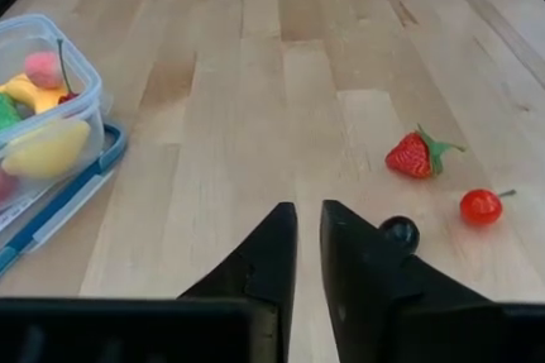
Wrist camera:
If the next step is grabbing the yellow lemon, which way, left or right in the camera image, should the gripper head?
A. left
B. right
A
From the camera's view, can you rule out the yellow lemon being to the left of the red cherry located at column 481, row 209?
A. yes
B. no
B
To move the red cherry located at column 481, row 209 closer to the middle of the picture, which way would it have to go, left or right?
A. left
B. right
A
